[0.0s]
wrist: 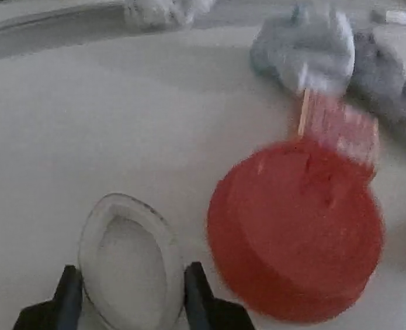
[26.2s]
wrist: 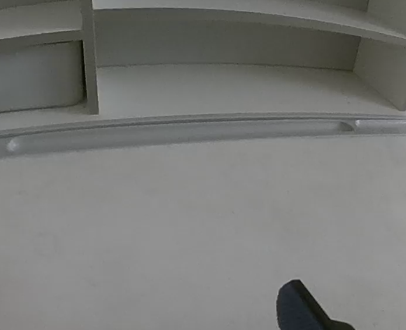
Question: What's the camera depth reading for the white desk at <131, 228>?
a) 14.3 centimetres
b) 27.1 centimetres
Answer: b

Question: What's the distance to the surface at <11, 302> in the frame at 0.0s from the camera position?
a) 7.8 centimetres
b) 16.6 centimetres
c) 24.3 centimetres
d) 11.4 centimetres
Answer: d

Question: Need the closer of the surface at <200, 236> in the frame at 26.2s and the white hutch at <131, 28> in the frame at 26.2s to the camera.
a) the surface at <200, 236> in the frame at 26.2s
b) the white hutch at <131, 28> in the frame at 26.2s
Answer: a

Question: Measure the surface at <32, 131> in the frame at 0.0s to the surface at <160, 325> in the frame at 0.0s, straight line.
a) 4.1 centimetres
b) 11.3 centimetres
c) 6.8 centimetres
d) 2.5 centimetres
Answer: b

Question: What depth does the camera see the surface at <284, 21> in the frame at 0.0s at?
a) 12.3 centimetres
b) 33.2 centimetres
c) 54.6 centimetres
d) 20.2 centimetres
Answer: d

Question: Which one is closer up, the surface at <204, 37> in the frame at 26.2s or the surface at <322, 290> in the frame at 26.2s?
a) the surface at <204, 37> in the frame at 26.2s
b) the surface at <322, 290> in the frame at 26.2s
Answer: b

